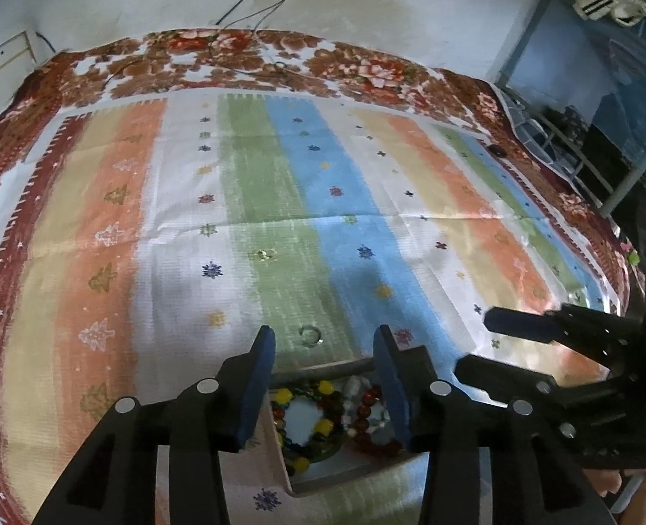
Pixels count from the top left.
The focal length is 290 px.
**Please give distance of the surface at 569,254 from the surface at 251,80.**
Approximately 95.8 centimeters.

**Please give distance of the surface at 434,239 from the surface at 235,148.**
Approximately 35.3 centimeters.

**Please give distance of the surface at 288,37 from the surface at 442,411.**
Approximately 107.8 centimeters.

**Looking at this photo, is the surface at 442,411 or the surface at 434,239 farther from where the picture was taken?**
The surface at 434,239.

**Camera-to-surface at 288,37 range?**
Approximately 75.8 centimeters.

**Depth estimate for the surface at 251,80, please.**
Approximately 62.4 centimeters.

